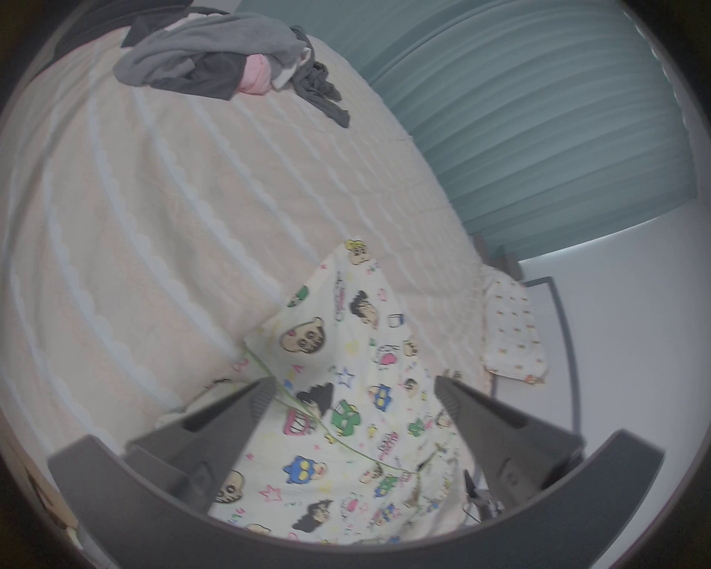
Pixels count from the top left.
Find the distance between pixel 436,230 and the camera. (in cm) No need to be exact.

From the viewpoint of this photo, pixel 436,230 is 63 cm away.

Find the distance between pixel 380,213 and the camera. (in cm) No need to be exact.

From the viewpoint of this photo, pixel 380,213 is 39 cm away.

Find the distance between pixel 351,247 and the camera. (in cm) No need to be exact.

From the viewpoint of this photo, pixel 351,247 is 29 cm away.

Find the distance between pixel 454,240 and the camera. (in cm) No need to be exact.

From the viewpoint of this photo, pixel 454,240 is 78 cm away.

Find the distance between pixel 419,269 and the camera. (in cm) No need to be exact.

From the viewpoint of this photo, pixel 419,269 is 45 cm away.

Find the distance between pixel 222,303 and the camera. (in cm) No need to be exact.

From the viewpoint of this photo, pixel 222,303 is 16 cm away.

